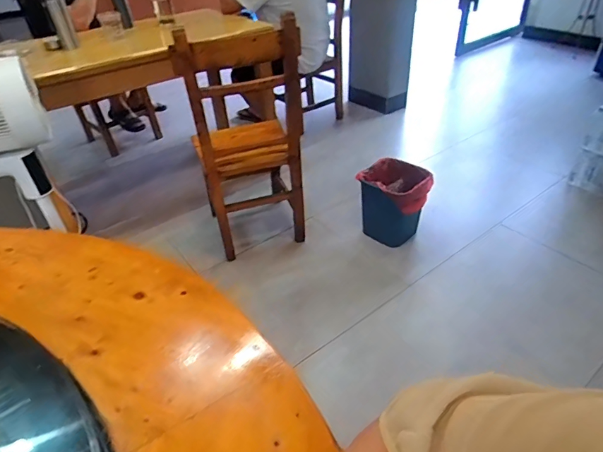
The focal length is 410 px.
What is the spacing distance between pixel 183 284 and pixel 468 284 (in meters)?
1.29

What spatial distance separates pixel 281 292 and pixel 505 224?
1014 millimetres

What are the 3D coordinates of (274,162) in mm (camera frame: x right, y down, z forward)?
(-103, -242, 1538)

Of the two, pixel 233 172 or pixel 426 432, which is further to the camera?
pixel 233 172

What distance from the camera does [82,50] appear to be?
164.7cm

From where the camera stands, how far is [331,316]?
61.78 inches

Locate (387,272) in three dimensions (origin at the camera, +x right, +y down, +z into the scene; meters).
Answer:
(0.345, 0.187, 1.619)

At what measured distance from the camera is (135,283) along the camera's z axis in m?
0.61

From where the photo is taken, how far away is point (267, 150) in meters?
1.50

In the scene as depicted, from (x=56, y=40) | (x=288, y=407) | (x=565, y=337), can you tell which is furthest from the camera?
(x=56, y=40)

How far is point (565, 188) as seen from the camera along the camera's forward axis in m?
1.98

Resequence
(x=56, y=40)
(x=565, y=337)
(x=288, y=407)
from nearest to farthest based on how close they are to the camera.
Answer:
(x=288, y=407)
(x=565, y=337)
(x=56, y=40)

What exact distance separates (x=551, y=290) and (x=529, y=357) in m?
0.28

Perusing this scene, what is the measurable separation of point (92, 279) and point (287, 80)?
0.92 m

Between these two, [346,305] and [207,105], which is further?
[207,105]

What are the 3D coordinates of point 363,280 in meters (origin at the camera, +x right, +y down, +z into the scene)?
(0.252, 0.220, 1.635)

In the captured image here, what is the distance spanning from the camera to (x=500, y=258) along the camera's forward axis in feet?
5.38

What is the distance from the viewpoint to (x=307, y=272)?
66.00 inches

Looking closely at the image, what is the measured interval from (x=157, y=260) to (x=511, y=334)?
4.288 feet

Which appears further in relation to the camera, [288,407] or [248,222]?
[248,222]

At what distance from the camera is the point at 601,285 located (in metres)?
1.48

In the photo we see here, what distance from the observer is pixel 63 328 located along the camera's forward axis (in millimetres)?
548

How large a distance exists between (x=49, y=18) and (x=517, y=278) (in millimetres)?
2088
